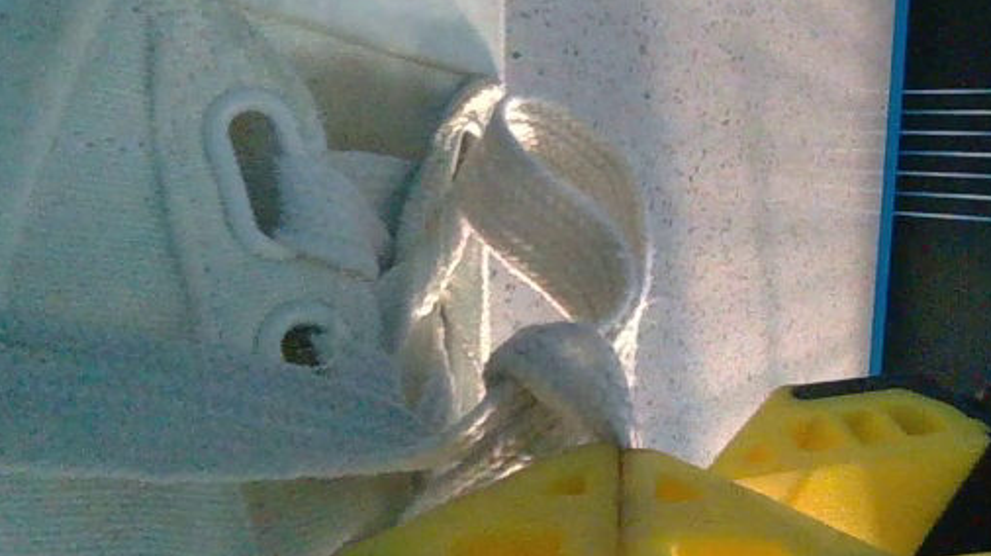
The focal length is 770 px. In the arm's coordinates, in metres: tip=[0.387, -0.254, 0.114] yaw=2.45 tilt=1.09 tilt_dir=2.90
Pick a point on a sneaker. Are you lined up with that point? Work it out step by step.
Sneaker: pixel (98, 138)
Going straight down, the gripper lands at: (166, 369)
Gap right in the image ≈ -0.030 m
Gap up in the image ≈ 0.043 m
Image right, in the arm's axes = (cos(yaw), sin(yaw)) = (cos(2.45), sin(2.45)) = (-0.770, 0.638)
Image up, in the arm's axes = (-sin(yaw), cos(yaw)) = (-0.638, -0.770)
Move = gap right × image right + gap up × image up = -0.030 × (-0.770, 0.638) + 0.043 × (-0.638, -0.770) = (-0.004, -0.052) m
Goal = tip + move = (0.387, -0.254) + (-0.004, -0.052) = (0.383, -0.306) m
Distance to move = √((-0.004)² + (-0.052)²) = 0.052 m
Lined up (within 0.02 m)? 0.052 ≥ 0.02, so no
